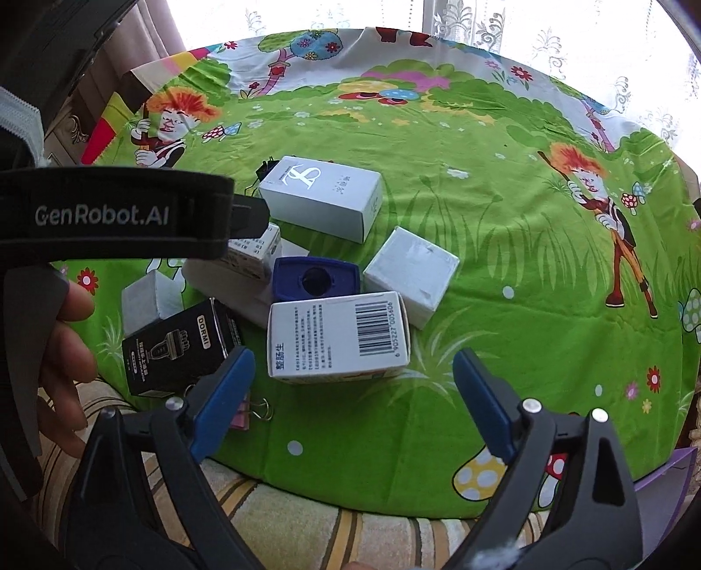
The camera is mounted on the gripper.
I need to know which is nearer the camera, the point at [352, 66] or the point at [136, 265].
point at [136, 265]

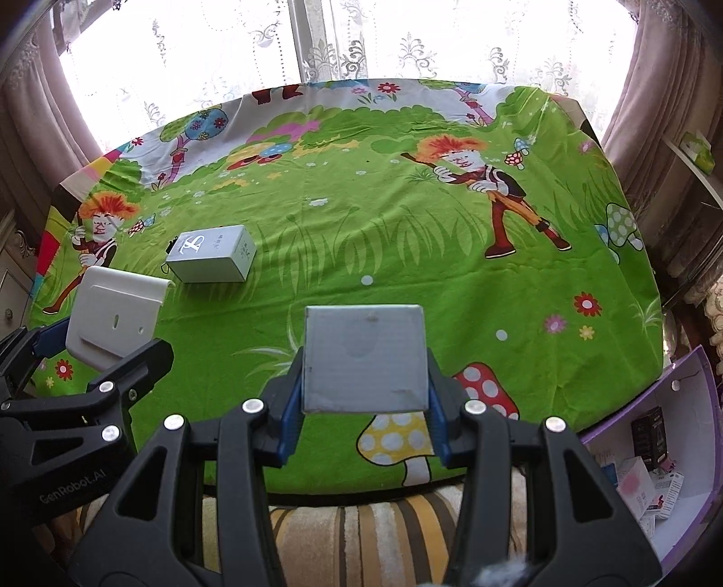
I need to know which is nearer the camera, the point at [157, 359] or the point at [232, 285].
point at [157, 359]

